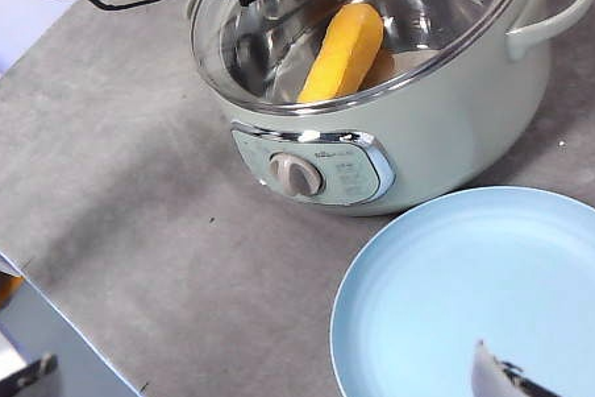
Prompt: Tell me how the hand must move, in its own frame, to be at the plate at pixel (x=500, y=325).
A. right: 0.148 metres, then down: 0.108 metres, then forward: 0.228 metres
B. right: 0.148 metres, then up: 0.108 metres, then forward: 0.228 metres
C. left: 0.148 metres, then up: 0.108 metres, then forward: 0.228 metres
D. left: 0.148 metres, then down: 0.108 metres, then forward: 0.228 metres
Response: A.

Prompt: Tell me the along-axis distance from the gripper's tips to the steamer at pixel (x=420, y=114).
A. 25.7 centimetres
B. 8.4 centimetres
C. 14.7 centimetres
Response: A.

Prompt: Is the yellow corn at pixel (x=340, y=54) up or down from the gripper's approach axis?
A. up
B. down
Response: A.

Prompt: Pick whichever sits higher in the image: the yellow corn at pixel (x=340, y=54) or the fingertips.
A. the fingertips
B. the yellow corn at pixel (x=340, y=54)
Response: B.

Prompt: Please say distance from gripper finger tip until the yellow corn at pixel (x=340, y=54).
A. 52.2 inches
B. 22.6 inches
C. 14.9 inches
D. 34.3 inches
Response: C.

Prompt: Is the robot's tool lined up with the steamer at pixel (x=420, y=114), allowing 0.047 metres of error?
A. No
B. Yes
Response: A.

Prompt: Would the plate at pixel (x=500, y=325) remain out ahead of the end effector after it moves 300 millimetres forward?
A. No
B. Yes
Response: A.

